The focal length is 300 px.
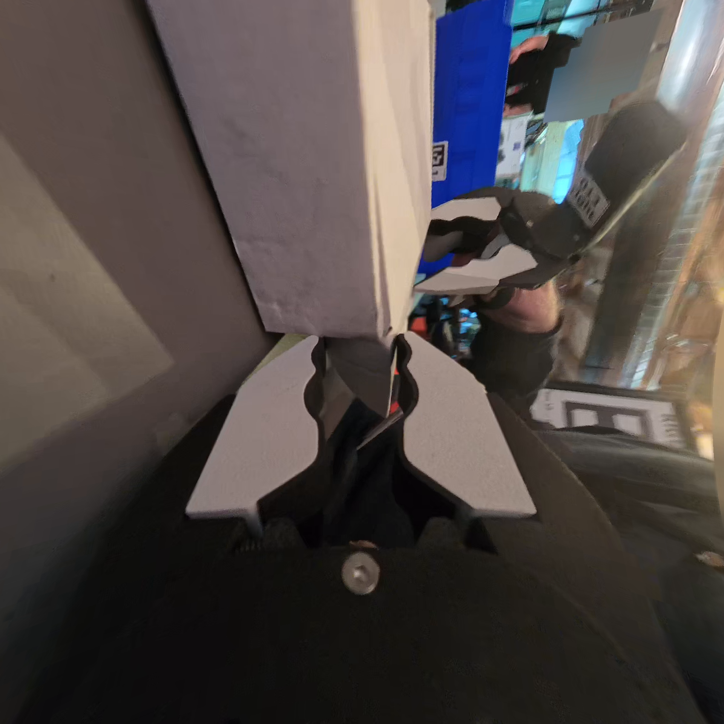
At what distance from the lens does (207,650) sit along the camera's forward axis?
0.041m

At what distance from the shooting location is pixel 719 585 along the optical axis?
0.182 m

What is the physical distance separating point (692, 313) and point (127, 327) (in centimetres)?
475.7

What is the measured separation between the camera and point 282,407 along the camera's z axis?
3.42 inches

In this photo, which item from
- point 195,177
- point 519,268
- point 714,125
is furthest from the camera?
point 714,125

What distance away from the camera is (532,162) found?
4563 millimetres

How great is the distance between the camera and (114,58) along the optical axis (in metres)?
0.072

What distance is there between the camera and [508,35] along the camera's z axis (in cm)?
30.9

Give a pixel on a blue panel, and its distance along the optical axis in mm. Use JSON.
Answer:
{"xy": [470, 98], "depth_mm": 338}

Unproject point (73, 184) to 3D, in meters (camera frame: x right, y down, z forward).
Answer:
(-0.064, -0.039, 0.068)

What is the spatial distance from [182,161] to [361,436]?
8.31 inches

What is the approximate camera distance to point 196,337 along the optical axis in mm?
102

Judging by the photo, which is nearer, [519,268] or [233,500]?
[233,500]

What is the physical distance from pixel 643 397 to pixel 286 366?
2.711ft

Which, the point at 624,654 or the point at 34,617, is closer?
the point at 624,654

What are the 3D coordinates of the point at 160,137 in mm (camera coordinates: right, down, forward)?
(-56, -62, 84)

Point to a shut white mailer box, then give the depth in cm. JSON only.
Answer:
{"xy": [313, 164], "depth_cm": 8.4}

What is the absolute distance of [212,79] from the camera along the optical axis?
0.076 m

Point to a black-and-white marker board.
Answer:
(610, 419)

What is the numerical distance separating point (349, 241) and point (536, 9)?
5.929m
